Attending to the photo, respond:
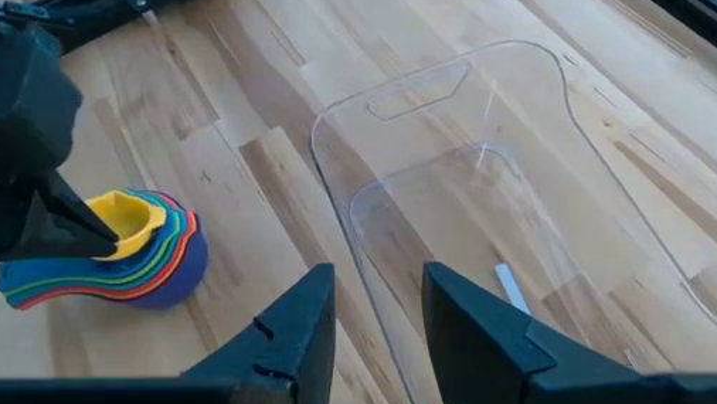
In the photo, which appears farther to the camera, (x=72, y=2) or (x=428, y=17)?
(x=72, y=2)

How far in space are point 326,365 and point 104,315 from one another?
0.348 metres

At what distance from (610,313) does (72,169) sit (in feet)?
1.551

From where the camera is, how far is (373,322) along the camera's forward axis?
344 mm

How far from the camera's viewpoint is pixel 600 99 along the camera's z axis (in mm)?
407

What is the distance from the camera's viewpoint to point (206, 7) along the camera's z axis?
49.6 centimetres

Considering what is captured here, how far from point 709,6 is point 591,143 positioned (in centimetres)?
17.8

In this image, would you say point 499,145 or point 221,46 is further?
point 221,46

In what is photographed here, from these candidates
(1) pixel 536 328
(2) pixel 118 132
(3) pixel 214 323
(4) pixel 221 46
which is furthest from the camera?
(4) pixel 221 46

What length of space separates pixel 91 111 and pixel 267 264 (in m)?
0.255

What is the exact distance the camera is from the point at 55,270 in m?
0.300

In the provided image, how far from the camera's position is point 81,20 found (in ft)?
1.557

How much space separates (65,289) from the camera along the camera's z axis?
304mm

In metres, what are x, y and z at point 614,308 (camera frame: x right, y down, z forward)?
(0.184, 0.077, 0.335)

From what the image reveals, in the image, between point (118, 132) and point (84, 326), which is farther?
point (118, 132)

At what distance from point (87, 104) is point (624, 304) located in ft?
1.680

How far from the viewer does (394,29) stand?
0.460 meters

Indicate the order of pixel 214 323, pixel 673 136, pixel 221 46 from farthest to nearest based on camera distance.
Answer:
1. pixel 221 46
2. pixel 673 136
3. pixel 214 323

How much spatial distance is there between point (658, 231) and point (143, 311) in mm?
405

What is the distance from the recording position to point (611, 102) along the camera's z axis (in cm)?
40.4

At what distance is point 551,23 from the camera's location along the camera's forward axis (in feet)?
1.461

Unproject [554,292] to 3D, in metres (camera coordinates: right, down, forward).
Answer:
(0.144, 0.067, 0.342)

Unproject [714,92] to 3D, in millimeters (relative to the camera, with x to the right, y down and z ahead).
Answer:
(303, -93, 399)
